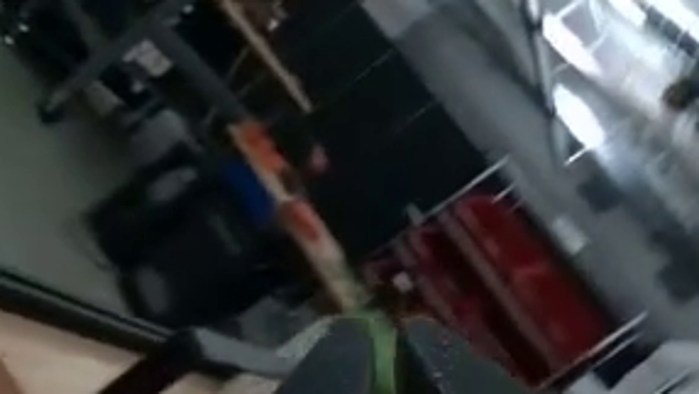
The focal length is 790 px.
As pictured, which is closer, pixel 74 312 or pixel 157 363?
pixel 157 363

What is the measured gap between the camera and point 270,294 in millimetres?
3524

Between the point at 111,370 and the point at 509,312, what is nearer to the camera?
the point at 111,370

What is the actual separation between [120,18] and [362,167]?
66.97 inches

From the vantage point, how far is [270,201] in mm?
3472

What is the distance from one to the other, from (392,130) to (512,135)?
2.446 ft

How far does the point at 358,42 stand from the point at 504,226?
1531 millimetres

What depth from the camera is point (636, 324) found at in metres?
4.58

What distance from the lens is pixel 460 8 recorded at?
526.3 cm

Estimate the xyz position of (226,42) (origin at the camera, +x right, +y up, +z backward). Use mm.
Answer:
(-677, 836, -4313)

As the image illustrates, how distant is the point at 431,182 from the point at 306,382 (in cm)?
486.4

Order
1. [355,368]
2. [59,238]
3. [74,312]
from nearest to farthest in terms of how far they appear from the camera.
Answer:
[355,368] → [74,312] → [59,238]

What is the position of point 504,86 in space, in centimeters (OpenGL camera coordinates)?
(98.4, 69.9, -511.7)

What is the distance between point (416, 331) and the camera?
0.320 ft

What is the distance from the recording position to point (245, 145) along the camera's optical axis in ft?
11.54

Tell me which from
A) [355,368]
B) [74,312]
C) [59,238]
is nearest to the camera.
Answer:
[355,368]

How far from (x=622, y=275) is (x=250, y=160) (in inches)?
95.94

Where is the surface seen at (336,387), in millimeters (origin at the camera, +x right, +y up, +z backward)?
(-1, -19, -79)

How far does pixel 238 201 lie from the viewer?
3518 mm

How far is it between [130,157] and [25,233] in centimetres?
188.9

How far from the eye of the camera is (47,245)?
2.87 meters

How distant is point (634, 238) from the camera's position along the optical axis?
475.5 cm
